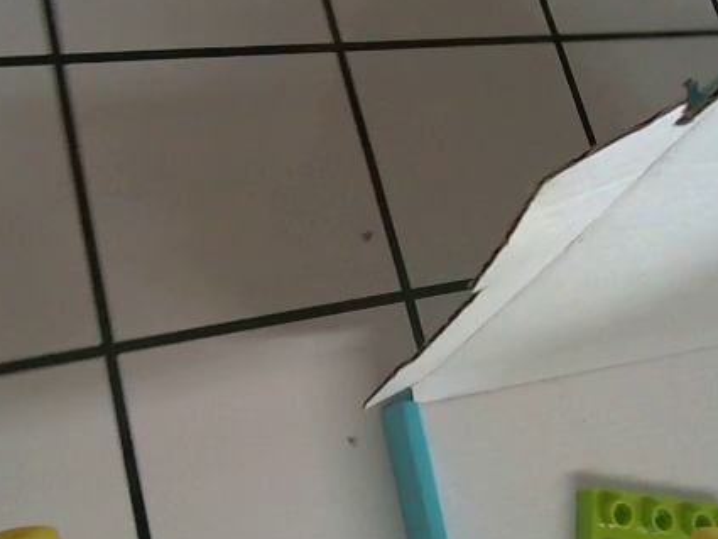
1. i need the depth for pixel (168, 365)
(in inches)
8 in
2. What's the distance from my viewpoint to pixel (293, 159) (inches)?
9 in
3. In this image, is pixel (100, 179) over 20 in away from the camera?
No
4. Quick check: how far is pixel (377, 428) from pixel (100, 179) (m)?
0.12 m
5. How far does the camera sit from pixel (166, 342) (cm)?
21 cm
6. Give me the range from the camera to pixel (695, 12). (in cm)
33 cm
